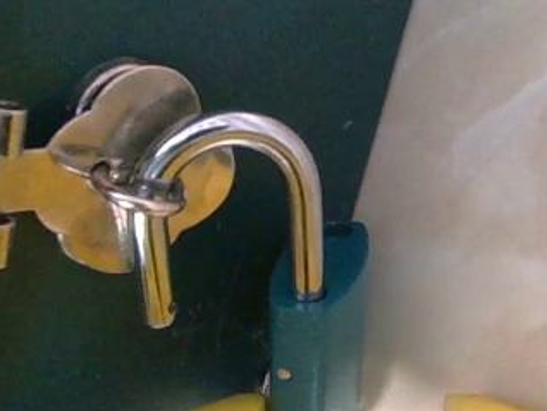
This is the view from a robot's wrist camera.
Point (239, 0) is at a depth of 3.0 inches.
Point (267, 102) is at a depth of 3.3 inches.
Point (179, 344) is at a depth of 3.5 inches.
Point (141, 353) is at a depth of 3.4 inches.
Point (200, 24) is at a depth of 2.9 inches.
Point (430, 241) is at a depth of 3.8 inches.
